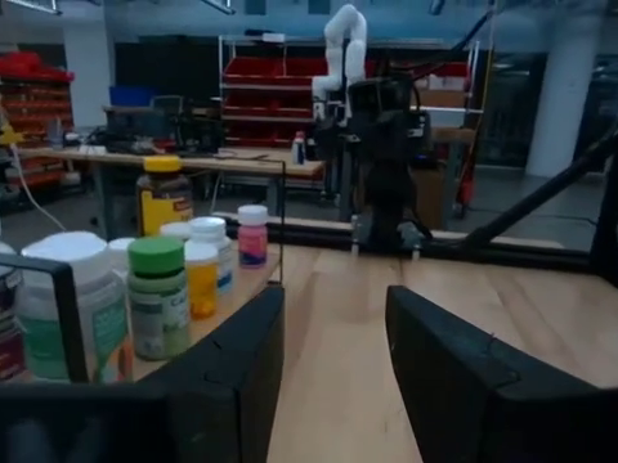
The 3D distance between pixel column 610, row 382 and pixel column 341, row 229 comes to 0.49m.
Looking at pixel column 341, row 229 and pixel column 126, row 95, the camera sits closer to pixel column 341, row 229.
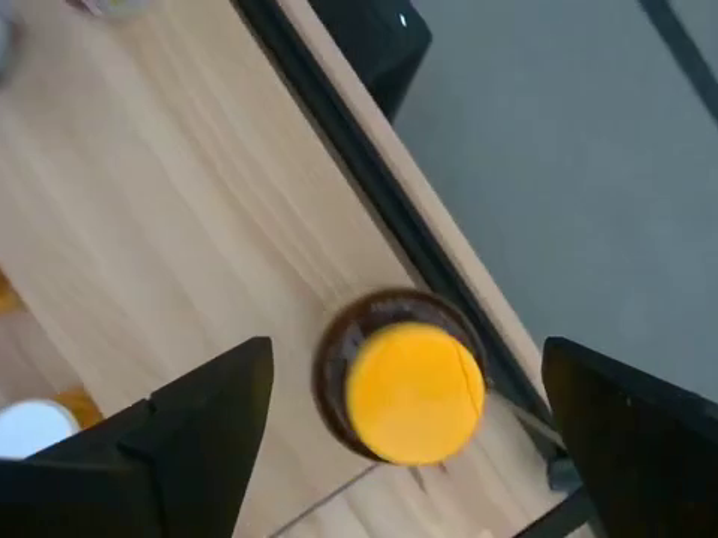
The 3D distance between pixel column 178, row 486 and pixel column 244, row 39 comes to 0.29m.
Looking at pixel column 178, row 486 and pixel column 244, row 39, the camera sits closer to pixel column 178, row 486.
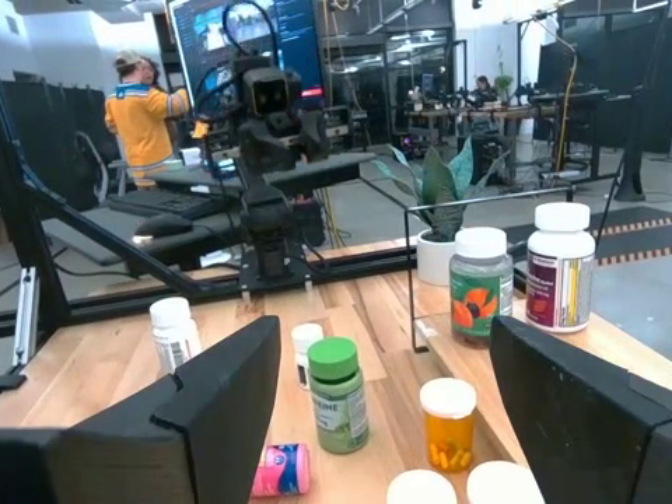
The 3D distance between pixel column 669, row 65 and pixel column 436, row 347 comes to 4.13m.
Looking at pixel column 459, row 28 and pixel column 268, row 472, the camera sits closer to pixel column 268, row 472.
